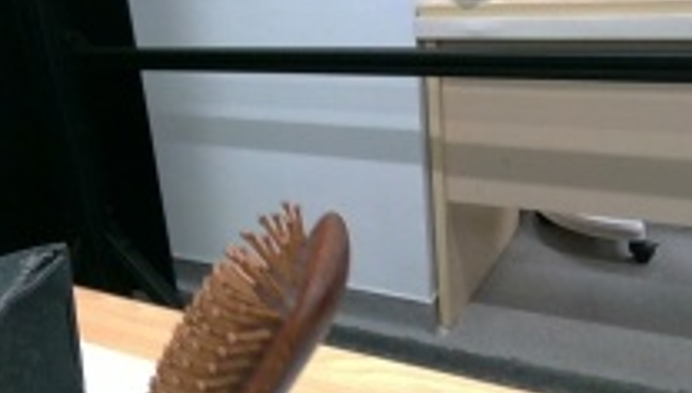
If I'm looking through this camera, how far away is the spot at pixel (454, 114)? Use a full sentence.
In camera coordinates, the spot at pixel (454, 114) has a depth of 1.49m.

Estimate how far from the lens the brush at (244, 341) is. Use a full sentence.
The distance between the lens and the brush at (244, 341) is 0.22m.

I'm trying to figure out how much farther back the spot at pixel (201, 111) is than the spot at pixel (334, 271). Any idea? Use a full sentence.
Behind the spot at pixel (334, 271), at a greater camera distance, sits the spot at pixel (201, 111), by 1.53m.

